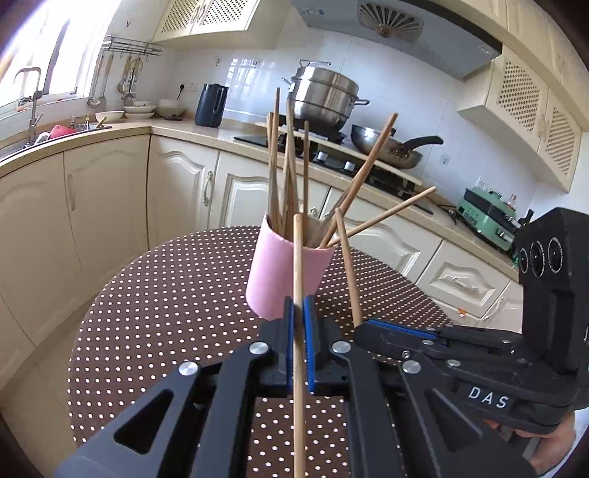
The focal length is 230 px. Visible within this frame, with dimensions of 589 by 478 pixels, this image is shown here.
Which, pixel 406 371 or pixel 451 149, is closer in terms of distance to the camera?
pixel 406 371

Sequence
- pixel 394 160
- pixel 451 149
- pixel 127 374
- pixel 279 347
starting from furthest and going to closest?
pixel 451 149, pixel 394 160, pixel 127 374, pixel 279 347

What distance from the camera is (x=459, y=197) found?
1.013 metres

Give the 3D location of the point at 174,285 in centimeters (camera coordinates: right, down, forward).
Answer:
(-15.3, 4.9, 25.3)

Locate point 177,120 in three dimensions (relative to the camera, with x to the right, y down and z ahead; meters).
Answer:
(-0.680, -0.724, 1.023)

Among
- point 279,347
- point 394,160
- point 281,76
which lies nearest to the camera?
point 279,347

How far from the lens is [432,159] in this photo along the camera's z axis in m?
0.981

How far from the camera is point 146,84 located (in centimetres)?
94.5

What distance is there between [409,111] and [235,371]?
127.6cm

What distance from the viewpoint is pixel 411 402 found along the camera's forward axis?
0.049 metres

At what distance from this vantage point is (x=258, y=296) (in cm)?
24.6

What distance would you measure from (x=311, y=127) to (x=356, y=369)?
0.850m

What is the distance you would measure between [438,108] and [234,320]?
1296 millimetres

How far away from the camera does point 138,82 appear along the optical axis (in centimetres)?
87.7

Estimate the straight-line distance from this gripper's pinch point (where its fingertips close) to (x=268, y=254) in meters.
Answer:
0.093

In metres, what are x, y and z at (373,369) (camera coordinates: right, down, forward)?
(0.026, 0.042, 0.067)

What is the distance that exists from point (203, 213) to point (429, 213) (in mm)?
836

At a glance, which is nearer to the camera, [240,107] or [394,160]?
[394,160]

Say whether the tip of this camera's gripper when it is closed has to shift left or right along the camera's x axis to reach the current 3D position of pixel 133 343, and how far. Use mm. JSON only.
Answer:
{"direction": "left", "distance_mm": 162}

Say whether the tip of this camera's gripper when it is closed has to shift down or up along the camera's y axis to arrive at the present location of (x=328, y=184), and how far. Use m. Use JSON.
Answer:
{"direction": "up", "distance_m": 0.220}

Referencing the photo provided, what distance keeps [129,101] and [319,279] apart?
153.1 centimetres

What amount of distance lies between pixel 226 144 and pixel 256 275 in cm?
61.7

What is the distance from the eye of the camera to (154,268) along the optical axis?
259 millimetres

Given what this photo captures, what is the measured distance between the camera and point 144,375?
14.7 centimetres

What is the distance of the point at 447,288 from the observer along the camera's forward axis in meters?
0.687

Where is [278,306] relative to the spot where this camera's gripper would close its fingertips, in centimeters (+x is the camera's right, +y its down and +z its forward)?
(-2.0, 3.2, 11.4)

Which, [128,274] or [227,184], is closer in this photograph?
[128,274]
